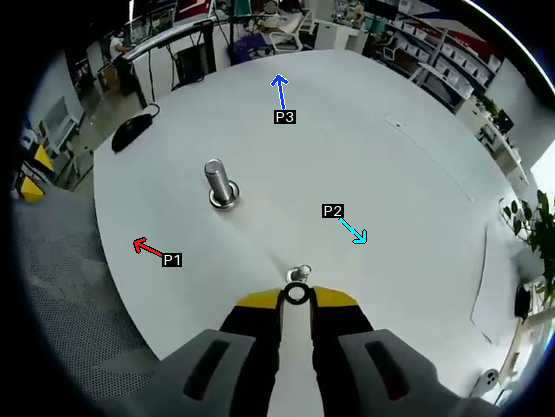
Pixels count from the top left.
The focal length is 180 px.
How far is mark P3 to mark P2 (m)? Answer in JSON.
{"answer_m": 0.436}
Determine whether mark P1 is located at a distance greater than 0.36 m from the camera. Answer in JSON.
{"answer": false}
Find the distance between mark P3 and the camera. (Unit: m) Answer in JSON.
{"answer_m": 0.387}
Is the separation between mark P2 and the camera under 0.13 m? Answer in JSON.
{"answer": false}
